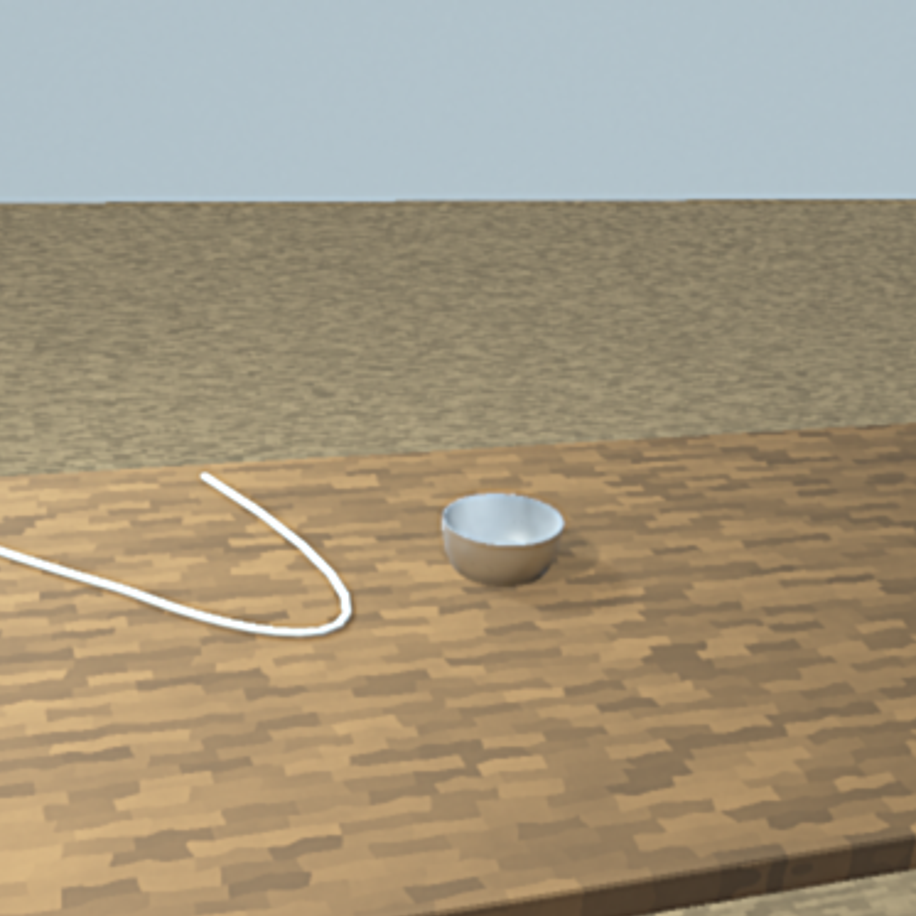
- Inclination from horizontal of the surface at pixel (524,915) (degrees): 90
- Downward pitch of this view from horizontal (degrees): 23
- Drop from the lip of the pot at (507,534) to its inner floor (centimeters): 4
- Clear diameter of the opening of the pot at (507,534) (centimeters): 10
